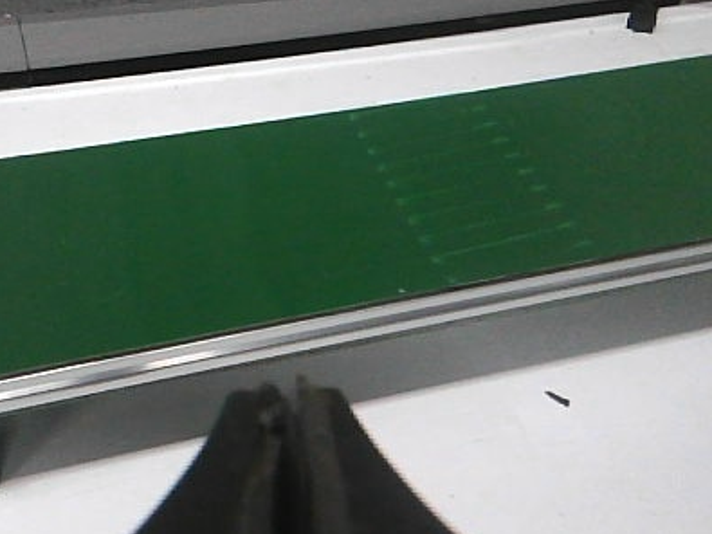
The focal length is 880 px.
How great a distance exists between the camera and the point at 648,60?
0.704 m

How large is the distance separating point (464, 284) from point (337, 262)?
0.059 metres

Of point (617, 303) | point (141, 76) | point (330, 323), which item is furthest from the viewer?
point (141, 76)

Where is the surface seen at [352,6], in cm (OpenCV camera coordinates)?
(-0.3, -19.8, 67.0)

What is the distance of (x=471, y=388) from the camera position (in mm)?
458

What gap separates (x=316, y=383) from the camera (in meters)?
0.453

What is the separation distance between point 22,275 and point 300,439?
323 mm

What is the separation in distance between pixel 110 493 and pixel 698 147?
0.356 meters

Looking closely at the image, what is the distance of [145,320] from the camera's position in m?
0.381

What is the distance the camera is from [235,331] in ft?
1.250

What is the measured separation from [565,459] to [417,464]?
70 millimetres

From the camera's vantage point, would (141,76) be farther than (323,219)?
Yes

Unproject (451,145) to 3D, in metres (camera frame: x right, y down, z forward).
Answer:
(0.052, -0.067, 0.488)

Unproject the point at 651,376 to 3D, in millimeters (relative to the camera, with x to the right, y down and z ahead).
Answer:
(151, 56, 474)

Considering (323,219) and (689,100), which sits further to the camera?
(689,100)

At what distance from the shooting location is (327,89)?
0.646 metres

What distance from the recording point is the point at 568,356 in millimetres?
479

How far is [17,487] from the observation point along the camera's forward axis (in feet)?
1.291

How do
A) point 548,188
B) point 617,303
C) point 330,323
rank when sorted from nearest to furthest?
point 330,323 → point 548,188 → point 617,303

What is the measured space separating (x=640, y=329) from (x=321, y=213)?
0.190 metres

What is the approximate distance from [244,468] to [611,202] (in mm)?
394

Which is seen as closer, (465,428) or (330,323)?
(330,323)

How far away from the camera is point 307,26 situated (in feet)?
2.199
